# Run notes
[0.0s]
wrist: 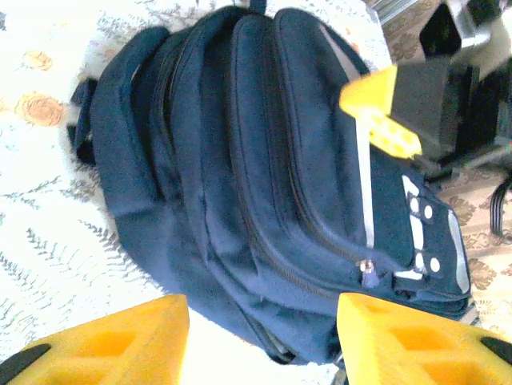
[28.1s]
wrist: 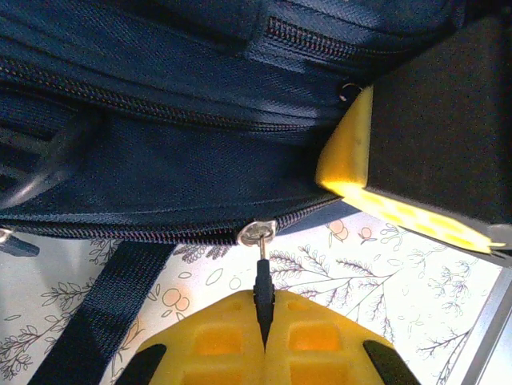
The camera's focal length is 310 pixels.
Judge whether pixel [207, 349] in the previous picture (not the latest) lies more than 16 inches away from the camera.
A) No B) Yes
A)
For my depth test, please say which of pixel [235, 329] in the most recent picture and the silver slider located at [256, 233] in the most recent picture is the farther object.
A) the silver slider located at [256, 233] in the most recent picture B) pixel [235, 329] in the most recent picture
A)
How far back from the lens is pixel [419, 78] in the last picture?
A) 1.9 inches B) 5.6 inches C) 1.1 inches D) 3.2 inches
D)
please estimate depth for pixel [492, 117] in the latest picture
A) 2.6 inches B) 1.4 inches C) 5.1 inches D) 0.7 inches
A)
